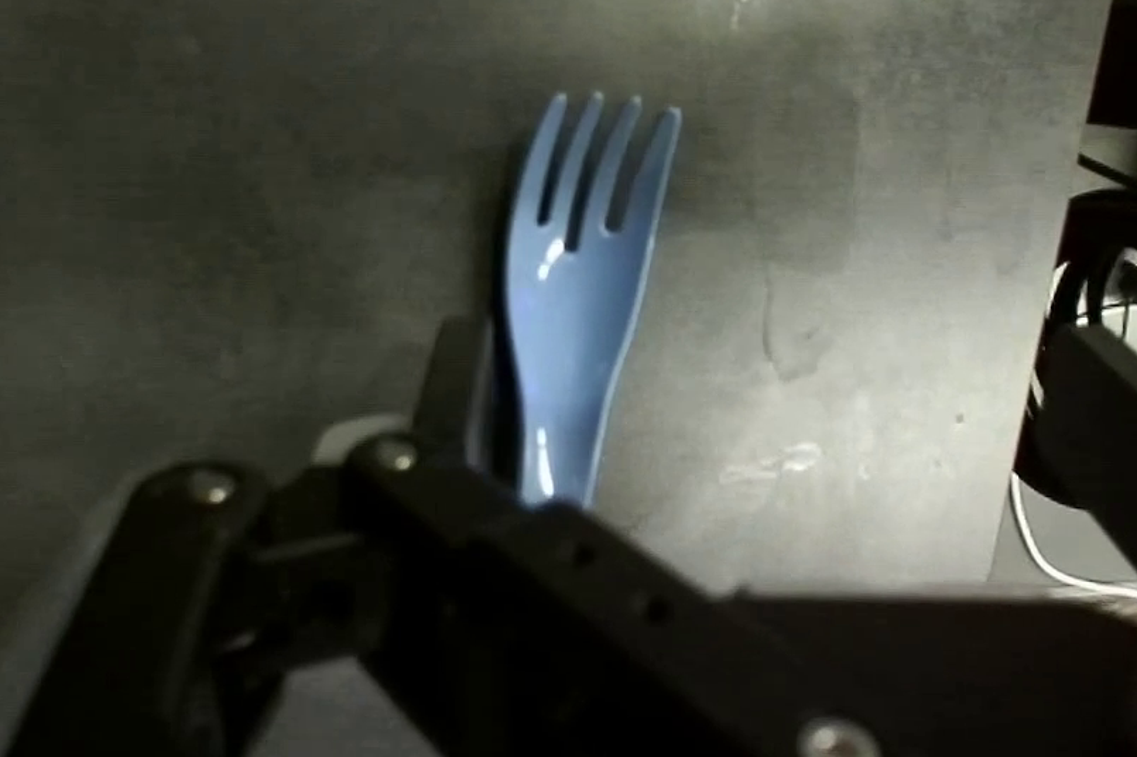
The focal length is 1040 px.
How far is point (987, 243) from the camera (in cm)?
21.8
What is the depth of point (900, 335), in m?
0.215
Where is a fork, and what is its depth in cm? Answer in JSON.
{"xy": [575, 295], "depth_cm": 18.8}
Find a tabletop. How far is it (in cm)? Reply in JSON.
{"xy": [174, 30], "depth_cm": 16.1}
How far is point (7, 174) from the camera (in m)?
0.158
